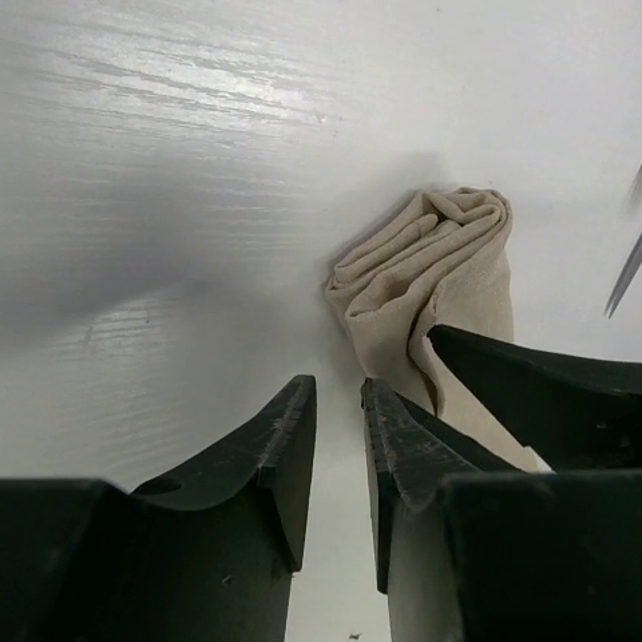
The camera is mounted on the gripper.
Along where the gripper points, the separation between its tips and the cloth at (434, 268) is 6.4cm.
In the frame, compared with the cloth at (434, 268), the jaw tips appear lower.
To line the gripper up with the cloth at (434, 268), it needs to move 3.5cm to the right.
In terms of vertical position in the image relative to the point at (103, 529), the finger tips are further up.
